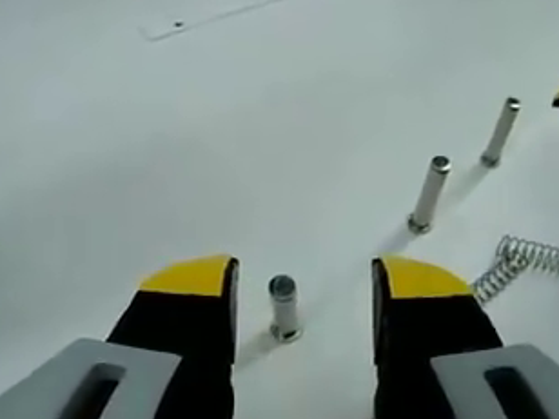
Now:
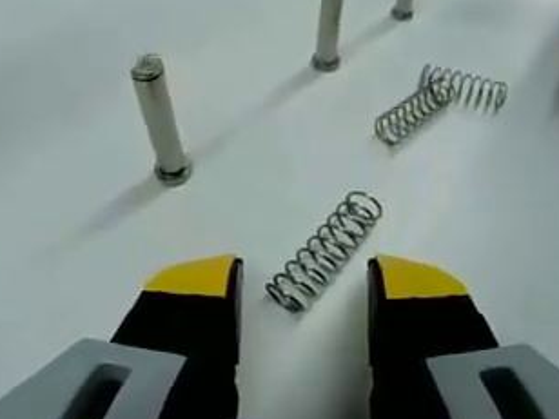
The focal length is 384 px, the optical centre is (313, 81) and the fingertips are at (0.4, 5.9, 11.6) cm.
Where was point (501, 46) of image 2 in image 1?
out of view
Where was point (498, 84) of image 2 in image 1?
out of view
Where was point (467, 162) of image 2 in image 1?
[532, 319]
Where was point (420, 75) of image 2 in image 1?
[499, 244]
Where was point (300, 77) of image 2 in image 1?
[397, 236]
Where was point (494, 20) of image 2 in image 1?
out of view
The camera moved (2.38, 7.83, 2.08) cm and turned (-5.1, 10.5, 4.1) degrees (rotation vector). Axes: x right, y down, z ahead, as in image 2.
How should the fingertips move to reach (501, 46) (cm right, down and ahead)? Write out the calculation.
Same point in image 1: out of view, so can't triangulate
Estimated depth ~ 26.3 cm
Right of the camera ~ 14.1 cm
Down from the camera ~ -2.6 cm
From the fingertips = (right, down, depth) - fingertips = (14.1, -2.6, 26.3) - (0.4, 5.9, 11.6) = (13.7, -8.5, 14.7) cm
Between the fingers? no
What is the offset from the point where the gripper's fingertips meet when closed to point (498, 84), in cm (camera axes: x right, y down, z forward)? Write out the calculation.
Same point in image 1: out of view, so can't triangulate
Estimated depth ~ 21.0 cm
Right of the camera ~ 11.0 cm
Down from the camera ~ 0.2 cm
From the fingertips = (right, down, depth) - fingertips = (11.0, 0.2, 21.0) - (0.4, 5.9, 11.6) = (10.6, -5.7, 9.4) cm
Between the fingers? no
